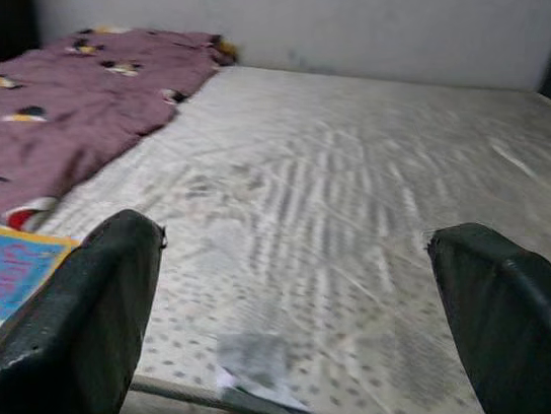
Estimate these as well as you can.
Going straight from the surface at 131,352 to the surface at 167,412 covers 304 mm.
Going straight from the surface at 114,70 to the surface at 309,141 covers 672 mm.
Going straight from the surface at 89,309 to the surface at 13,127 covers 900 mm.
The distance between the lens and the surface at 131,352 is 80 mm.
